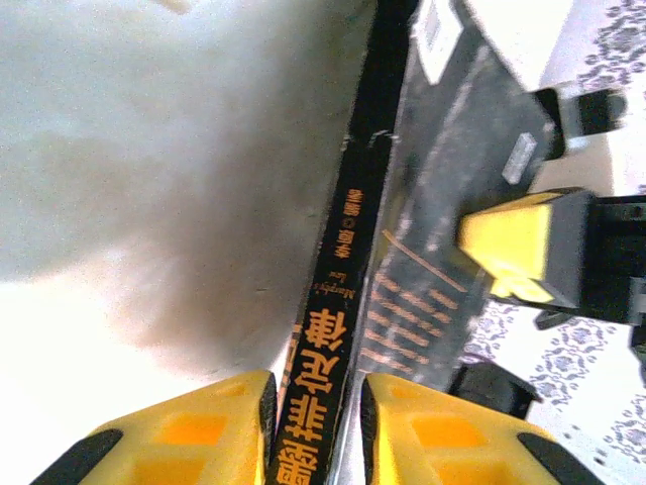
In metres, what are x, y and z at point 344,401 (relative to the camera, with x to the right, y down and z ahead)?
(0.006, 0.035, 0.089)

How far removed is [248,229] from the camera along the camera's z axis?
158 mm

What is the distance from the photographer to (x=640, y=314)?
0.626 feet

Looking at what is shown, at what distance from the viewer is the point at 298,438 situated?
0.087 m

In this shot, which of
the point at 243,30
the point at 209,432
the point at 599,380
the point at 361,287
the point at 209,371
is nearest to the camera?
the point at 209,432

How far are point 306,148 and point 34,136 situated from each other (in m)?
0.101

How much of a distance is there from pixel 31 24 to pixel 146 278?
0.240ft

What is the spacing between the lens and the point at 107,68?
0.091 meters

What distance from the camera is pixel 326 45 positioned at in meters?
0.150

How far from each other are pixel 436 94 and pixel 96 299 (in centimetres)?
14.0

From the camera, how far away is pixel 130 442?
61 mm

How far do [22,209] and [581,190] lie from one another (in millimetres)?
226

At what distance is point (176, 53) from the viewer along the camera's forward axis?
0.338 ft

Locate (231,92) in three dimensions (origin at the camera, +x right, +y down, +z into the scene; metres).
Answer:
(-0.026, -0.048, 0.123)

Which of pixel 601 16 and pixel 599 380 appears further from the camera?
pixel 599 380

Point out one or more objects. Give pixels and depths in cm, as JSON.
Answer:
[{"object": "glossy black book", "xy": [348, 253], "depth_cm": 9.9}]

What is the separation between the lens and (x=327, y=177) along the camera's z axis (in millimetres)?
191

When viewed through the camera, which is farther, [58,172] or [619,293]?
[619,293]
